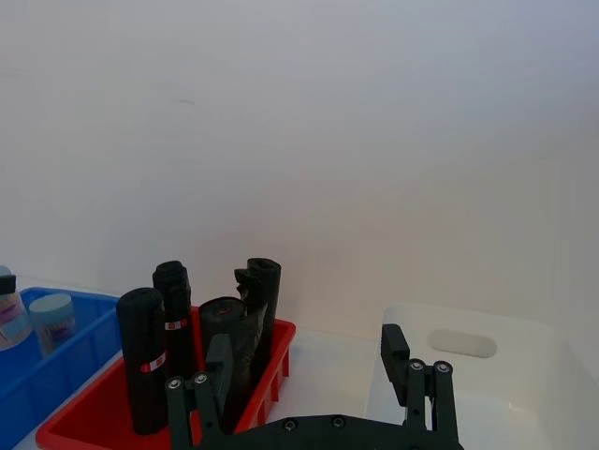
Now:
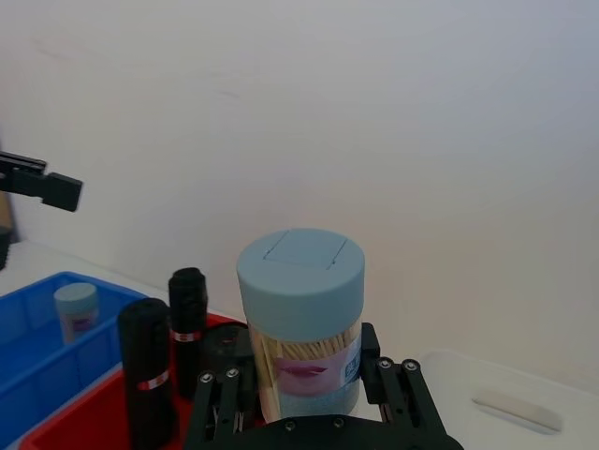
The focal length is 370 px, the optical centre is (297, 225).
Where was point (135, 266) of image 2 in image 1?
[100, 277]
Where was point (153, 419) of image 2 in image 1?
[155, 400]
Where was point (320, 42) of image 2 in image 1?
[269, 51]
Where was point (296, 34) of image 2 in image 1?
[246, 44]
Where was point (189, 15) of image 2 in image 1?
[141, 29]
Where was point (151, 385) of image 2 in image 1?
[152, 367]
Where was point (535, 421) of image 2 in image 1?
[477, 349]
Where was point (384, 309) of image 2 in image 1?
[346, 282]
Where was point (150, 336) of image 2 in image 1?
[148, 320]
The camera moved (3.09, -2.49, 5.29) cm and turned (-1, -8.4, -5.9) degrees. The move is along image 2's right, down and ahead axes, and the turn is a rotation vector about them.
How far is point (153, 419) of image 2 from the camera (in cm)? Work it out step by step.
In image 1: (155, 400)
Lens distortion: small
With the camera's turn undone = (155, 400) rotated by (1, 8.4, 5.9) degrees = (199, 372)
Disparity in y = 372 - 419 = -47 px
Pixels from centre = 372 - 225 = 147 px
Depth = (focal length × move down - pixels from centre × move ahead) / disparity = (370 × (-2.49) - 147 × 5.29) / (-47) = (-921.3 - 777.63) / (-47) = -1698.93 / (-47) = 36.1 cm
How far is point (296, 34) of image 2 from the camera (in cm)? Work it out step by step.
In image 1: (246, 44)
Lens distortion: small
With the camera's turn undone = (246, 44) rotated by (1, 8.4, 5.9) degrees = (319, 35)
Disparity in x = 319 - 296 = 23 px
Pixels from centre = 319 - 297 = 22 px
Depth = (focal length × move right - pixels from centre × move ahead) / disparity = (370 × 3.09 - 22 × 5.29) / 23 = (1143.3 - 116.38) / 23 = 1026.92 / 23 = 44.6 cm
